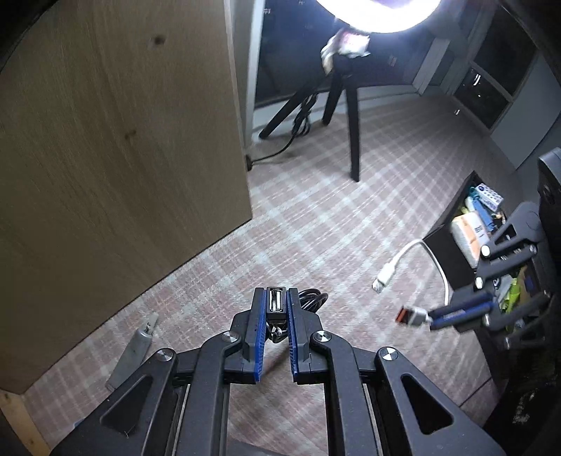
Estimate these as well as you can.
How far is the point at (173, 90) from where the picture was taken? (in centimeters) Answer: about 10.9 centimetres
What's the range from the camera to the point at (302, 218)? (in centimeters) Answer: about 27.2 centimetres
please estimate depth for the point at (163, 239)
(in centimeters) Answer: about 18.7 centimetres
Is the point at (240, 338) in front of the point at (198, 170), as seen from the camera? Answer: yep
